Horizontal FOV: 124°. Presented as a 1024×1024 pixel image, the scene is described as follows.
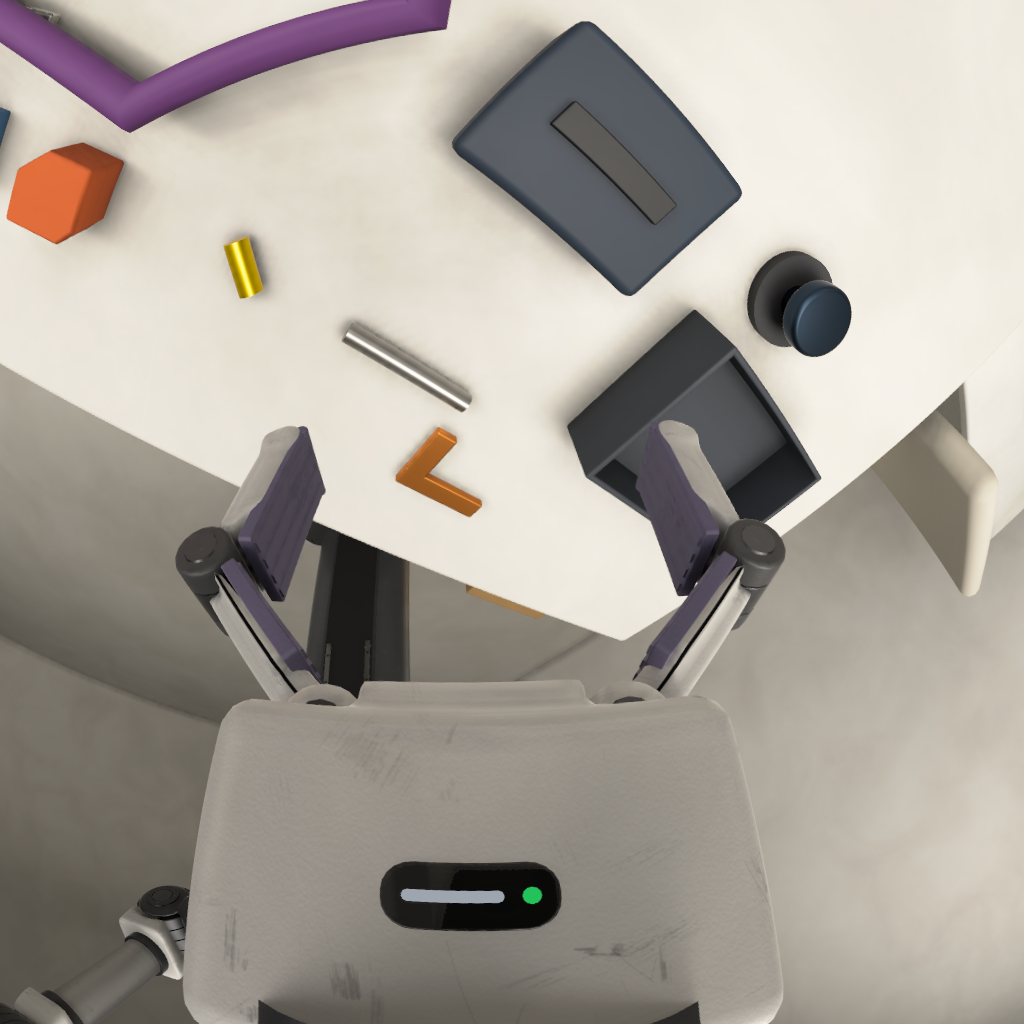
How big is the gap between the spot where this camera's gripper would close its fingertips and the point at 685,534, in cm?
6.2

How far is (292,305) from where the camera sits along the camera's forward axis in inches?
10.00

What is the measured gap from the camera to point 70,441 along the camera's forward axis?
110.9 centimetres

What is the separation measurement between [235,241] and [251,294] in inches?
1.36

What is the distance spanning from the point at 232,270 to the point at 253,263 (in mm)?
13

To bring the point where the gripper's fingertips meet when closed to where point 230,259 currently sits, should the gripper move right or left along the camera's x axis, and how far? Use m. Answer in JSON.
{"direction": "left", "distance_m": 0.151}

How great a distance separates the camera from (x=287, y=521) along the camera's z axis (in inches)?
4.37

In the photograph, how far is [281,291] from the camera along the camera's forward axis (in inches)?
9.67

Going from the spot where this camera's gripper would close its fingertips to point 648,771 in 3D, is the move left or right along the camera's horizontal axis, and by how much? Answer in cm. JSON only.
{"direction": "right", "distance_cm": 2.6}

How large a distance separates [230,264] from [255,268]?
0.052 feet

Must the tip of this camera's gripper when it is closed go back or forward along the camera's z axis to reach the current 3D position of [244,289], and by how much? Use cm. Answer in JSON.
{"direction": "forward", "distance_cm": 9.0}

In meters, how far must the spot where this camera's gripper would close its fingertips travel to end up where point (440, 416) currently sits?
0.21

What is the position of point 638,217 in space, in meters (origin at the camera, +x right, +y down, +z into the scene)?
(0.060, -0.141, 0.191)

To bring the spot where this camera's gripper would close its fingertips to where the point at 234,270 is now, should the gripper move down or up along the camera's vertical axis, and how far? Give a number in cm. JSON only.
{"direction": "up", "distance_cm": 12.2}

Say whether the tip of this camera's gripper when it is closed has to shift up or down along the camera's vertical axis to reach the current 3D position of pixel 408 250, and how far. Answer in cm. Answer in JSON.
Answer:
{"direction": "up", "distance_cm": 13.5}

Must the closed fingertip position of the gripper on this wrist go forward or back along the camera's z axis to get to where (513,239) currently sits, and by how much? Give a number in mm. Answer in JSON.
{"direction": "forward", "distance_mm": 112}

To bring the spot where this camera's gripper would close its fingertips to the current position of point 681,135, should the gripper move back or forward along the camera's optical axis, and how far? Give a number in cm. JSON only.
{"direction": "forward", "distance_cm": 2.6}

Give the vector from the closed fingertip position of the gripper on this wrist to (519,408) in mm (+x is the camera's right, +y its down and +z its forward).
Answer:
(15, -58, 201)

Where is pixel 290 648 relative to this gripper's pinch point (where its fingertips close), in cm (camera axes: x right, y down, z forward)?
(-2.9, 4.1, -6.1)

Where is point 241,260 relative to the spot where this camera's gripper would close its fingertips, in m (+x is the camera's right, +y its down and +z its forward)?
(-0.144, -0.126, 0.078)
